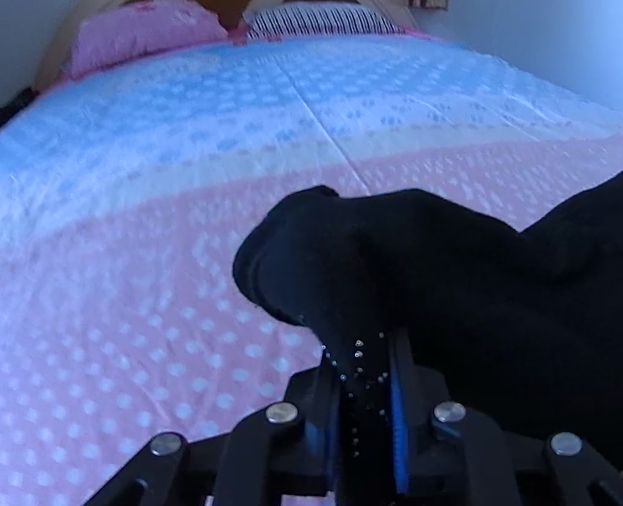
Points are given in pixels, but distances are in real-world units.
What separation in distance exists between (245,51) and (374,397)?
1.141 meters

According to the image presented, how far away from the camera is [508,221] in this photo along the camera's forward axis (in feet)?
1.013

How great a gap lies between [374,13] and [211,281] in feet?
5.114

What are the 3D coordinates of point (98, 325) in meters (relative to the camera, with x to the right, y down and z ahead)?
(-0.160, 0.053, 0.248)

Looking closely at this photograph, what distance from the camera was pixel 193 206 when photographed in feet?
1.171

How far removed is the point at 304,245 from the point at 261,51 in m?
1.071

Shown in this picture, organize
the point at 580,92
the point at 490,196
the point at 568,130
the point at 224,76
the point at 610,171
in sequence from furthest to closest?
the point at 580,92, the point at 224,76, the point at 568,130, the point at 610,171, the point at 490,196

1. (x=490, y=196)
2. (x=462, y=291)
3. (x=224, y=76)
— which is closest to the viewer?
(x=462, y=291)

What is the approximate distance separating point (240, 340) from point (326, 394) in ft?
0.510

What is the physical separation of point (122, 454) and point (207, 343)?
9.2 centimetres

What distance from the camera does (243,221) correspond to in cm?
33.5

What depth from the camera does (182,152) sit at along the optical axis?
0.455 meters

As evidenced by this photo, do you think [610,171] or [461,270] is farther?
[610,171]

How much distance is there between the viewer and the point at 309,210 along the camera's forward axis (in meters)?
0.142

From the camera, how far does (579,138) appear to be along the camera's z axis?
477 millimetres

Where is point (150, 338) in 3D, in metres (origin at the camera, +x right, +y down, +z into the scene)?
(-0.110, 0.058, 0.239)

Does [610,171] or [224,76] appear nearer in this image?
[610,171]

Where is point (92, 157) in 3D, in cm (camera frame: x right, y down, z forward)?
(-32.6, -13.5, 48.1)

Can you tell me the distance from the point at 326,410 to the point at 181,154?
0.435 metres

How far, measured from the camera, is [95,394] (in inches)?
8.01

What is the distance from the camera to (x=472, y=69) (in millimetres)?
837

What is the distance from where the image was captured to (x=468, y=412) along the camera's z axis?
0.073m

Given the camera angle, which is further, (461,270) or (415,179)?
(415,179)
